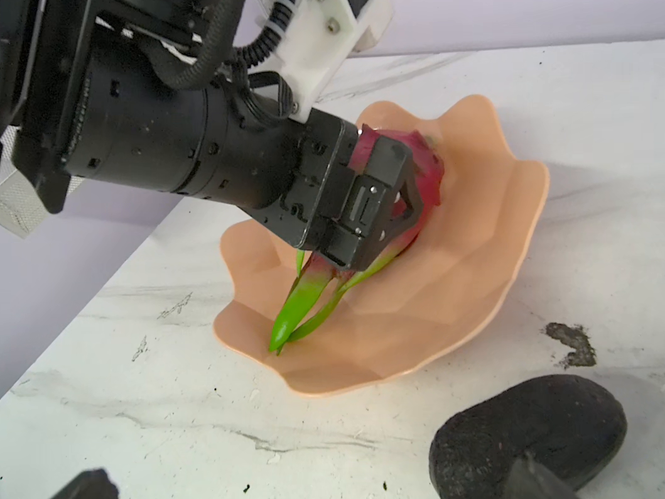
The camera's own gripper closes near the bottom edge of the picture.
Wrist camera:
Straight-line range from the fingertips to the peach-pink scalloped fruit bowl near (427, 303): 0.227 m.
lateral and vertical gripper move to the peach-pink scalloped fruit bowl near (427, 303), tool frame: Right 0.086 m, then down 0.080 m.
